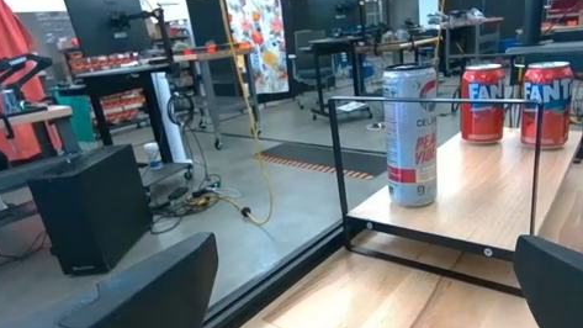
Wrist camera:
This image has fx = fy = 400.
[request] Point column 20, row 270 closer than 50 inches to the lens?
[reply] Nope.
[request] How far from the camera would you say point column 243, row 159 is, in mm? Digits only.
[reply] 3715
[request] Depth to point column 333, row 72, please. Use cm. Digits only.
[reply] 505.6
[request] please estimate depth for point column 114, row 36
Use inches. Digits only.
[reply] 87.9
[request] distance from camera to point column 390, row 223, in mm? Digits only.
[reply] 414
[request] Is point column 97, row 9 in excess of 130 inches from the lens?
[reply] Nope.
